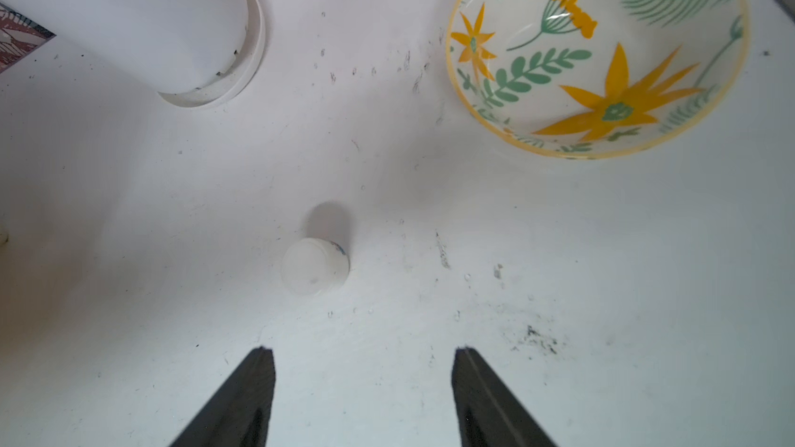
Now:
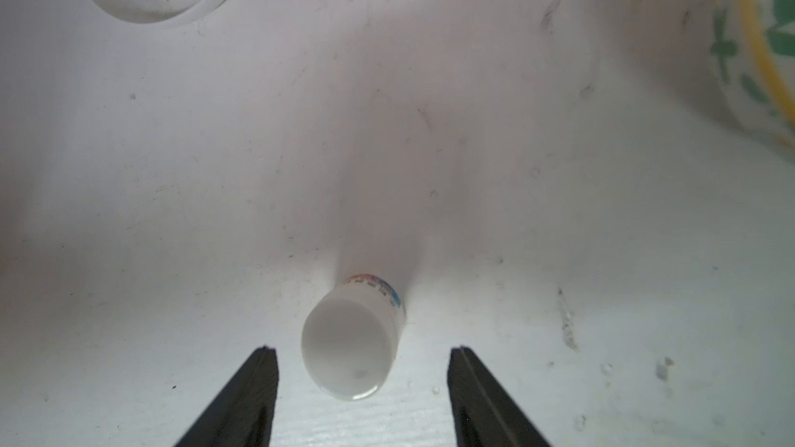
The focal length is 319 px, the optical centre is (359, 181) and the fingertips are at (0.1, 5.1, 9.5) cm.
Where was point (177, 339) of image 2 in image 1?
[202, 310]
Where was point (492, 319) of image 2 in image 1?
[401, 258]
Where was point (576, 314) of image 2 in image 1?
[447, 246]
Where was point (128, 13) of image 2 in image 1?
[181, 102]
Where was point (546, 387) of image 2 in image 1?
[435, 296]
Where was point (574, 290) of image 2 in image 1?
[443, 231]
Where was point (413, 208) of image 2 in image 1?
[352, 197]
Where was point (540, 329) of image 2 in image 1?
[428, 259]
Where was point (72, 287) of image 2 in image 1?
[127, 286]
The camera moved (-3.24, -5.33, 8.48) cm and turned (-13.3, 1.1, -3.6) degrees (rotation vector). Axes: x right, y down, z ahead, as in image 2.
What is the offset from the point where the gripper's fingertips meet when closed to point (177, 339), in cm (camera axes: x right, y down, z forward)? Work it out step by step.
In image 1: (202, 310)
Lens distortion: small
Without the rotation = (202, 310) rotated by (13.3, -1.1, 3.6) degrees = (199, 221)
Shift in y = 221 - 339 = -118 px
Pixels from centre = 221 - 181 = 40 px
Depth = (focal length * move down - pixels from centre * move ahead) / shift = (319 * (-5.33) - 40 * 8.48) / (-118) = (-1700.27 - 339.2) / (-118) = -2039.47 / (-118) = 17.3 cm
Right of the camera ~ -9.9 cm
Down from the camera ~ 8.0 cm
Offset = (right, down, depth) - fingertips = (-9.9, 8.0, 17.3) - (0.1, 5.1, 9.5) = (-10.0, 2.9, 7.8) cm
If I closed now, would that point be between the fingertips? no
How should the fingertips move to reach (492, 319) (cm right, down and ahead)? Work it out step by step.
In image 1: (401, 258)
Lens distortion: small
Without the rotation = (401, 258) rotated by (13.3, -1.1, 3.6) degrees = (391, 185)
Shift in y = 185 - 319 = -134 px
Pixels from centre = 185 - 181 = 4 px
Depth = (focal length * move down - pixels from centre * move ahead) / shift = (319 * (-5.33) - 4 * 8.48) / (-134) = (-1700.27 - 33.92) / (-134) = -1734.19 / (-134) = 12.9 cm
Right of the camera ~ 5.4 cm
Down from the camera ~ 5.2 cm
Offset = (right, down, depth) - fingertips = (5.4, 5.2, 12.9) - (0.1, 5.1, 9.5) = (5.3, 0.1, 3.4) cm
If I closed now, would that point be between the fingertips? no
